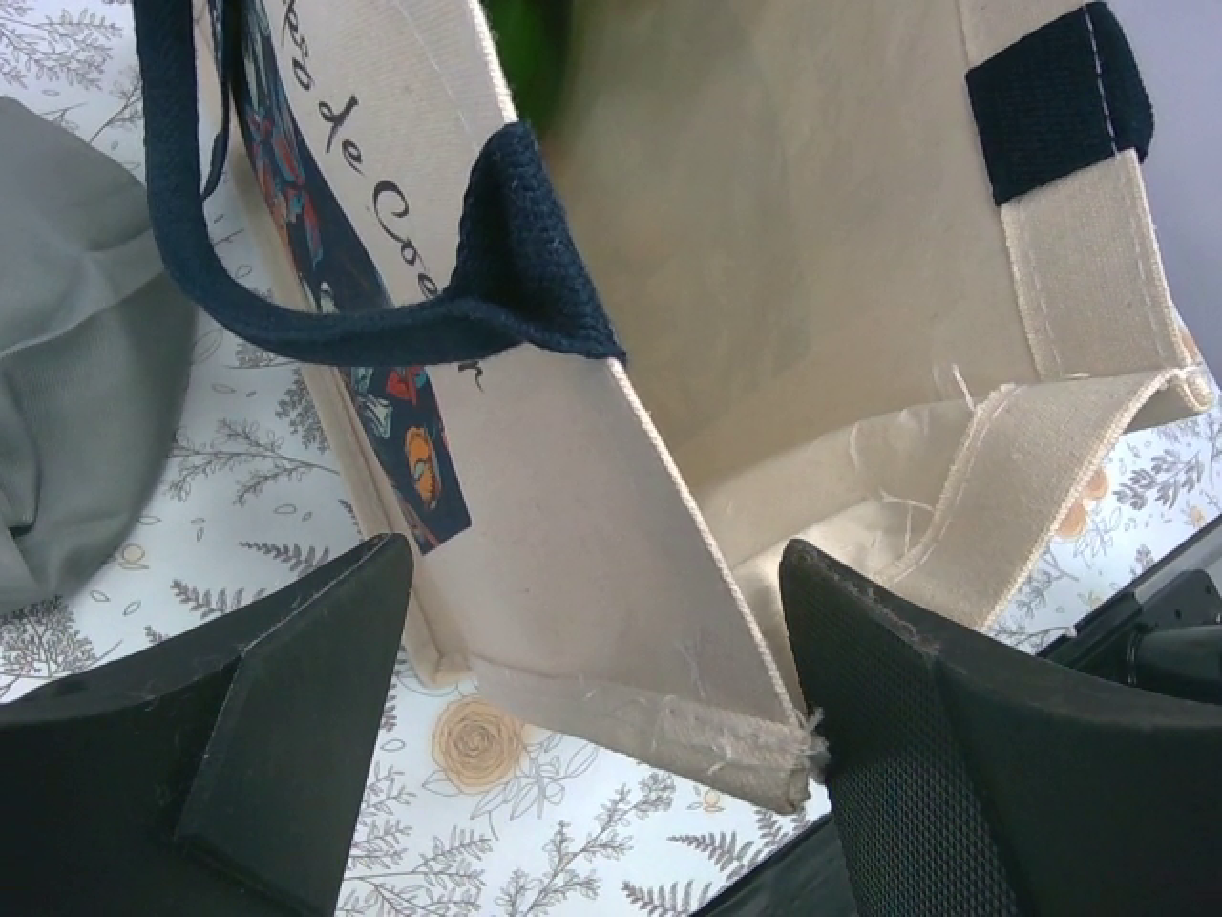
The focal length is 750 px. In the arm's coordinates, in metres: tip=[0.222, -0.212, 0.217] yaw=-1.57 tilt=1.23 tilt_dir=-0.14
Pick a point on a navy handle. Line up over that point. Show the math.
Navy handle: pixel (520, 287)
Going straight down, the gripper lands at: (420, 640)
Offset right in the image ≈ -0.030 m (as if seen from straight overhead; perspective puts the point's pixel right of the landing spot)
Offset up in the image ≈ 0.027 m
Image right, in the arm's axes = (cos(yaw), sin(yaw)) = (cos(-1.57), sin(-1.57)) = (0.001, -1.000)
Image up, in the arm's axes = (-sin(yaw), cos(yaw)) = (1.000, 0.001)
Move = offset right × image right + offset up × image up = -0.030 × (0.001, -1.000) + 0.027 × (1.000, 0.001) = (0.027, 0.030) m
Target = tip + move = (0.222, -0.212) + (0.027, 0.030) = (0.249, -0.182) m
Distance to move = √(0.027² + 0.030²) = 0.040 m
Lined up to begin with (within 0.02 m)? 0.040 ≥ 0.02, so no
